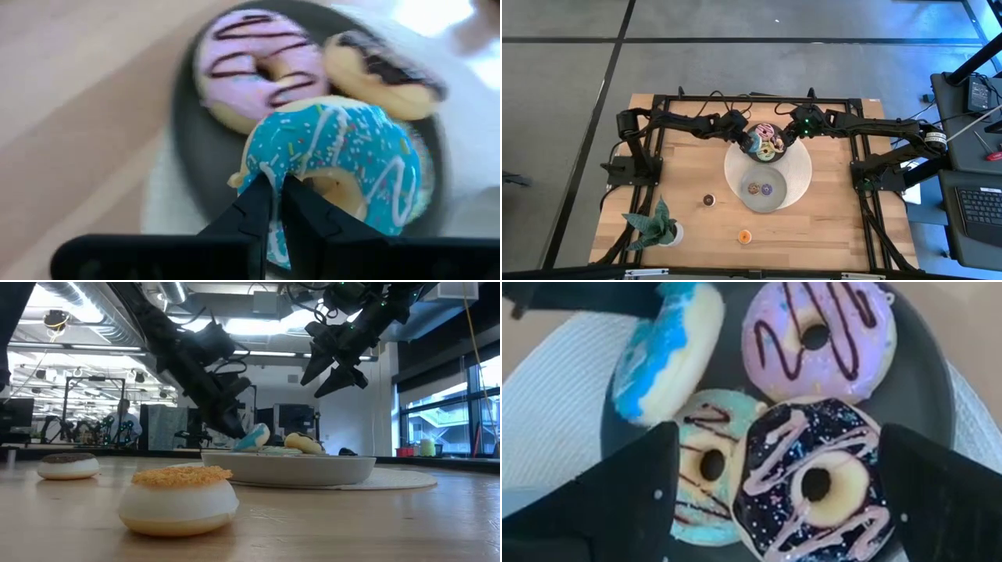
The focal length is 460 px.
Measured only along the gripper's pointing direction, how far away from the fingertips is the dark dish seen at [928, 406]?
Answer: Around 117 mm to go.
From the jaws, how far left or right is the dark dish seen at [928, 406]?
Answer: Roughly 84 mm to the right for the dark dish seen at [928, 406].
